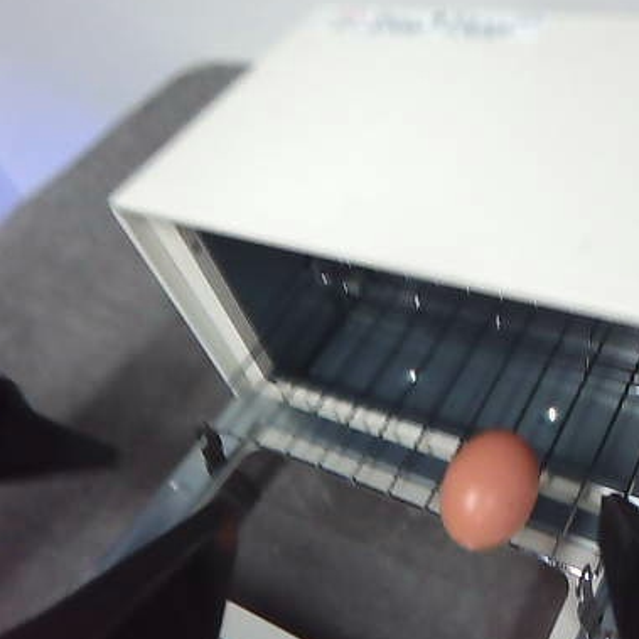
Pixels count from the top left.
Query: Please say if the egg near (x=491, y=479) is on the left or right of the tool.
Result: right
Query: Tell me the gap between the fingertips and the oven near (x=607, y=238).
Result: ~20.3 centimetres
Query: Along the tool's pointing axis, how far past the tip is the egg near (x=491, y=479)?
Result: ~20.7 centimetres
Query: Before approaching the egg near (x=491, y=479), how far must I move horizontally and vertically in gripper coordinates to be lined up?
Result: right 3.5 centimetres, then down 12.1 centimetres
